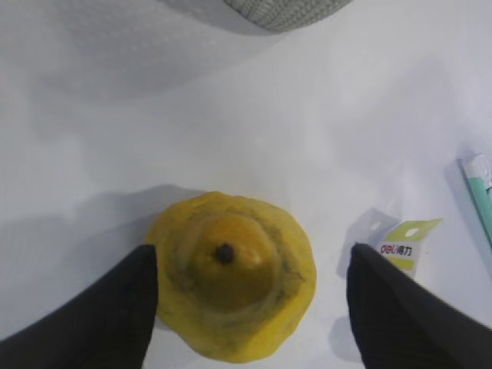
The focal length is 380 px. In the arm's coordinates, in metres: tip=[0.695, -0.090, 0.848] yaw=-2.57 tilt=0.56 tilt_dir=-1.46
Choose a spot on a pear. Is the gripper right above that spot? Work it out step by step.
Pear: pixel (231, 277)
Spot straight below the gripper: (253, 271)
Error right in the image ≈ -0.009 m
Error up in the image ≈ 0.000 m
Image right, in the arm's axes = (cos(yaw), sin(yaw)) = (cos(-2.57), sin(-2.57)) = (-0.841, -0.541)
Image up, in the arm's axes = (-sin(yaw), cos(yaw)) = (0.541, -0.841)
Move = error right · image right + error up · image up = -0.009 · (-0.841, -0.541) + 0.000 · (0.541, -0.841) = (0.008, 0.005) m
New position = tip + move = (0.695, -0.090) + (0.008, 0.005) = (0.703, -0.085) m
Distance to move = √(0.008² + 0.005²) = 0.009 m
Lined up (within 0.02 m)? 0.009 < 0.02, so yes
